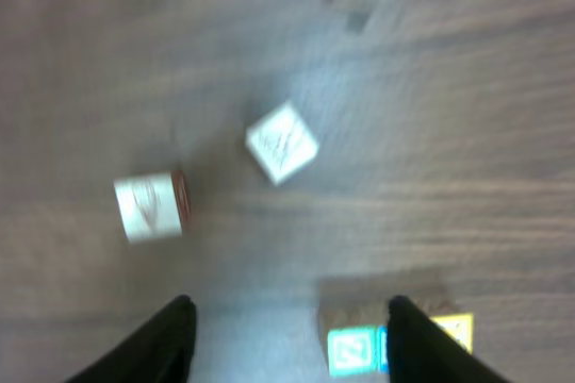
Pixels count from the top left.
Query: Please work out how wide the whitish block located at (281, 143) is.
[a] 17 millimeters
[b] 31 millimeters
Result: b
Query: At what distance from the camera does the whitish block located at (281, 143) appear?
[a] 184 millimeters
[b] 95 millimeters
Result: a
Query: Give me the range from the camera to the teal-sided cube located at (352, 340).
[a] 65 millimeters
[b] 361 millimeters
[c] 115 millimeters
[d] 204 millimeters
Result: d
